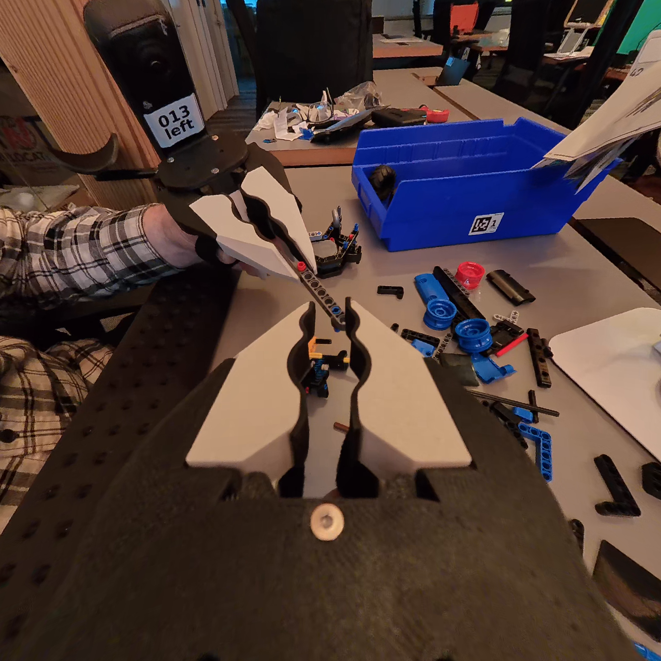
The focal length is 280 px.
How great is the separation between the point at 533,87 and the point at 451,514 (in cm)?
273.1

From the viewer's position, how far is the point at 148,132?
0.673 feet

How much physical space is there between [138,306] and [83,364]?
12.6 cm

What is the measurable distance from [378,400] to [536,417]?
22.9 centimetres

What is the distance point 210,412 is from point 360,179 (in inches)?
18.48

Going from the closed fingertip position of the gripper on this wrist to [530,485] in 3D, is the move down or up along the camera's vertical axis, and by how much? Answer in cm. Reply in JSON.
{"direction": "down", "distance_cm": 4.8}

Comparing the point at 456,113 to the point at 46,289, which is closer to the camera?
the point at 46,289

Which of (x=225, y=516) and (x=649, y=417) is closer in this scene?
(x=225, y=516)

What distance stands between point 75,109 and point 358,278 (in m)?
0.57

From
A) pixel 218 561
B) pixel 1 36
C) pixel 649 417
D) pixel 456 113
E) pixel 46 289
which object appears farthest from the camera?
pixel 456 113

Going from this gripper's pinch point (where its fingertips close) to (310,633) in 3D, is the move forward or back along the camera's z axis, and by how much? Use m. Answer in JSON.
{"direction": "back", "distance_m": 0.114}

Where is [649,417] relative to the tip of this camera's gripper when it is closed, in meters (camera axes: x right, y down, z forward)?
(0.266, 0.088, 0.079)

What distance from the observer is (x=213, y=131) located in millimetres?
3536

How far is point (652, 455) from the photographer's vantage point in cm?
21.5

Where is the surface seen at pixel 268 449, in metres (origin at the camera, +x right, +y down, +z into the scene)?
(-0.015, 0.028, 0.066)

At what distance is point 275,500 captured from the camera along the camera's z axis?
0.05m

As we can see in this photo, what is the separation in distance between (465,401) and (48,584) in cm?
25.3

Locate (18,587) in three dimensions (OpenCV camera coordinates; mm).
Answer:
(-181, 149, 161)

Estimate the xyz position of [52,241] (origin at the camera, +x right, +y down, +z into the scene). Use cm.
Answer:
(-31.6, -10.2, 31.6)

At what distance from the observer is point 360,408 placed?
0.249 ft

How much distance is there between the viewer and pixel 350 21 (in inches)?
30.57

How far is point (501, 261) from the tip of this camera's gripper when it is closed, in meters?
0.34

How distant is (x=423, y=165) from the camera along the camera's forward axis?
0.49 metres

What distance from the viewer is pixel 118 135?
0.50 metres

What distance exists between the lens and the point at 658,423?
0.23m

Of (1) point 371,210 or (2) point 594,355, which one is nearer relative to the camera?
(2) point 594,355

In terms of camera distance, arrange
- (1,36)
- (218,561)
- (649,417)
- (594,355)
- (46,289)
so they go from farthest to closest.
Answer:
(1,36) → (46,289) → (594,355) → (649,417) → (218,561)
